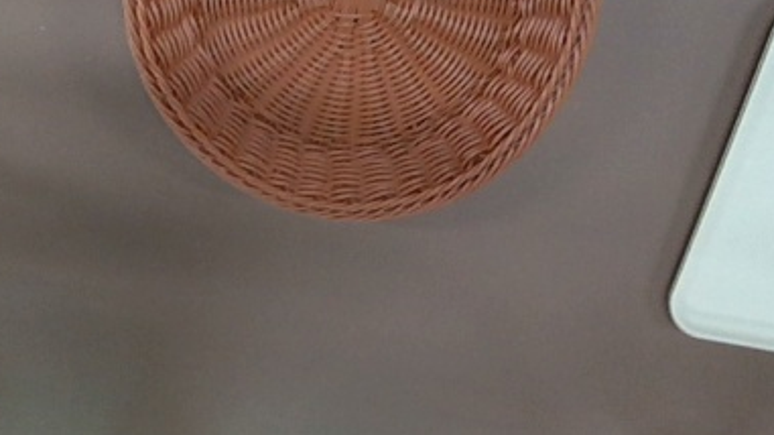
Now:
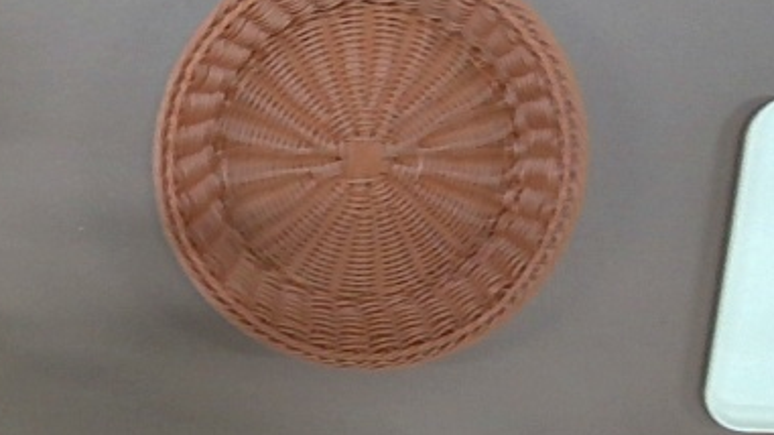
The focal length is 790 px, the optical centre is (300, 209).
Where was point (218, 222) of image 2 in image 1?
[189, 41]
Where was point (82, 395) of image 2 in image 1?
[29, 207]
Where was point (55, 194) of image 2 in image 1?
out of view
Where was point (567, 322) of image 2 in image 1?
[543, 201]
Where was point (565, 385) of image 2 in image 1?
[529, 265]
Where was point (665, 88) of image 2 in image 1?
out of view
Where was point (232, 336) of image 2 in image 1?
[191, 167]
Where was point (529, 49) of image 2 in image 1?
out of view
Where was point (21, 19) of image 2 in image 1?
out of view
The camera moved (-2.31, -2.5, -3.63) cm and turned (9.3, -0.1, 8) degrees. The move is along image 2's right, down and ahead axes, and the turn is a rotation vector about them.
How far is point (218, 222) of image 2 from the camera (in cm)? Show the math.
In image 1: (189, 41)
Lens distortion: small
Corrected for the turn = (189, 41) rotated by (-9.3, 0.1, -8) degrees = (179, 188)
Parallax in x = 179 - 218 = -39 px
Pixels from centre = 179 - 300 = -121 px
Depth = (focal length * move right - pixels from centre * move ahead) / parallax = (790 * (-2.31) - (-121) * (-3.63)) / (-39) = (-1824.9 - 439.23) / (-39) = -2264.13 / (-39) = 58.1 cm
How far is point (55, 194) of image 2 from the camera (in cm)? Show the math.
In image 1: out of view, so can't triangulate
Depth ~ 59.8 cm
